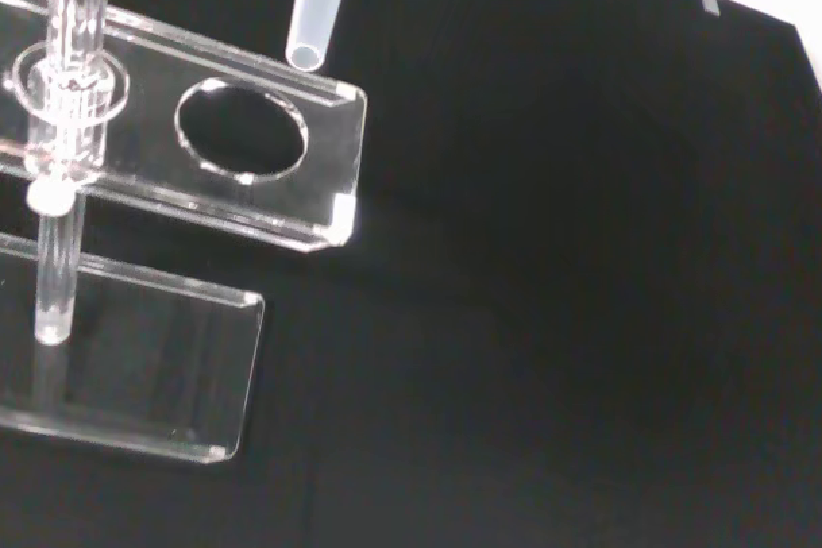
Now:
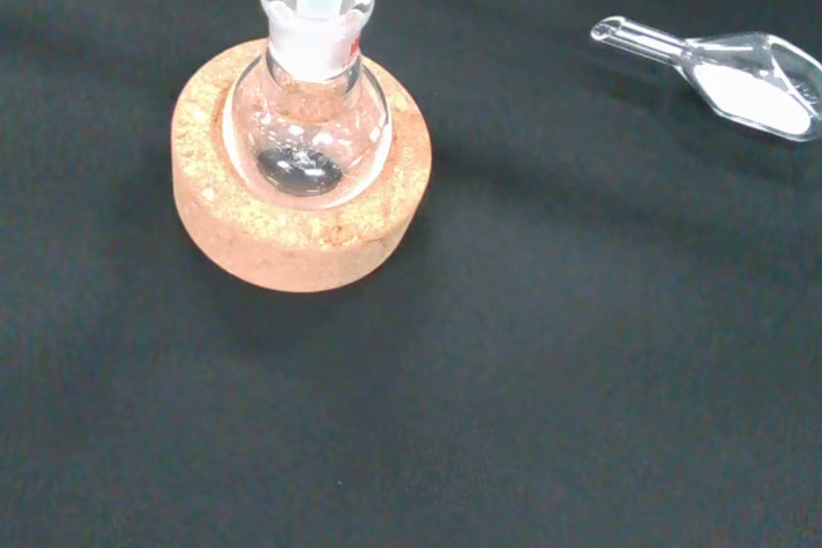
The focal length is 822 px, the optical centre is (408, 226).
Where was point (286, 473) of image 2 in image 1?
out of view
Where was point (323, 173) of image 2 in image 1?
out of view
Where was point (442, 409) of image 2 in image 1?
out of view
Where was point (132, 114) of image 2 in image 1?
out of view
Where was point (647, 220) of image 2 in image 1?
out of view
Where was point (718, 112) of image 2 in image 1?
out of view
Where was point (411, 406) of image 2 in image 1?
out of view
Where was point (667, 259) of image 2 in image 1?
out of view
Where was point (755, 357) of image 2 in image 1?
out of view
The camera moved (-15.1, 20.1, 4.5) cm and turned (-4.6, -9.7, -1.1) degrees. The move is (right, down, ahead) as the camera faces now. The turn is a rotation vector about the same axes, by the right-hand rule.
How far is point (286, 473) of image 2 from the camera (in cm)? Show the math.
Same point in image 1: out of view, so can't triangulate
Depth by eye: about 22.9 cm
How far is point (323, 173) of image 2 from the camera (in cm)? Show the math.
Same point in image 1: out of view, so can't triangulate
Depth by eye: about 23.9 cm
